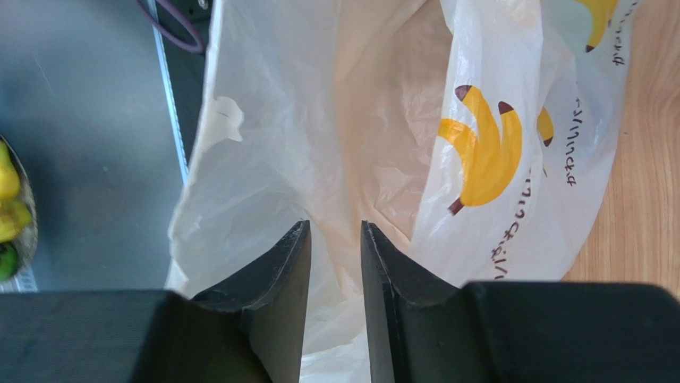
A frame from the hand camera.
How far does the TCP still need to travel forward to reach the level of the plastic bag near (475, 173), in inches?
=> about 1.1 in
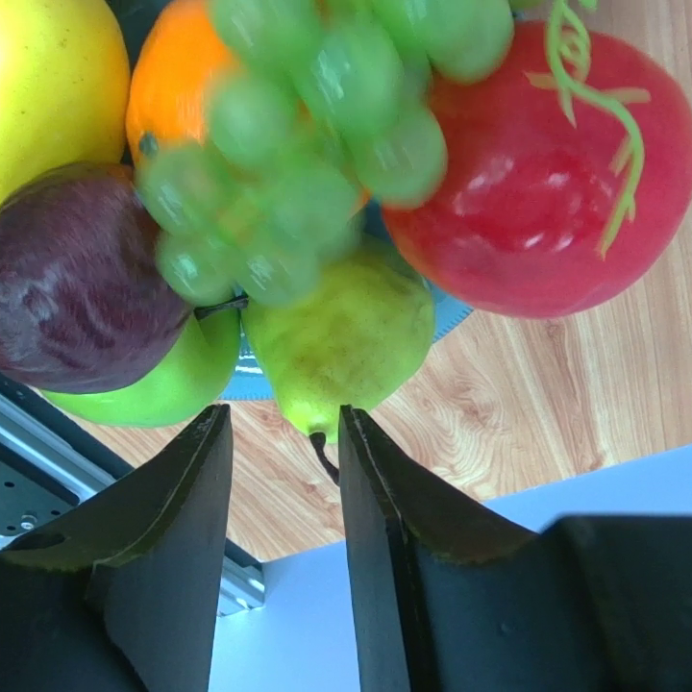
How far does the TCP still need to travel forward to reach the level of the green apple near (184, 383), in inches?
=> about 1.5 in
